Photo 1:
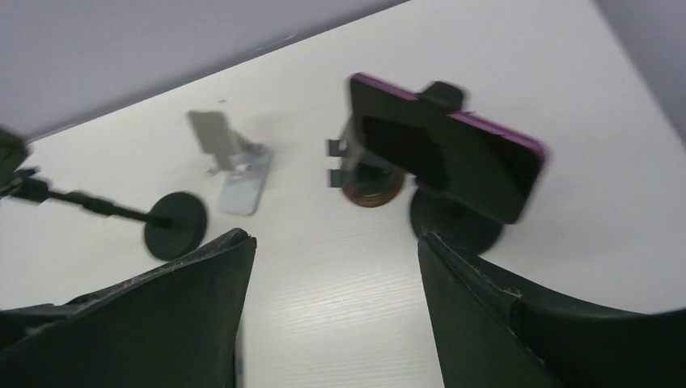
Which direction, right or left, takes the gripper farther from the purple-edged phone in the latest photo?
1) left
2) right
1
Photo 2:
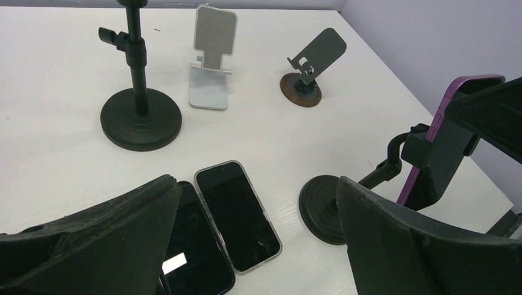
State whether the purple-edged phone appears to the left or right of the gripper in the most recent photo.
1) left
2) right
2
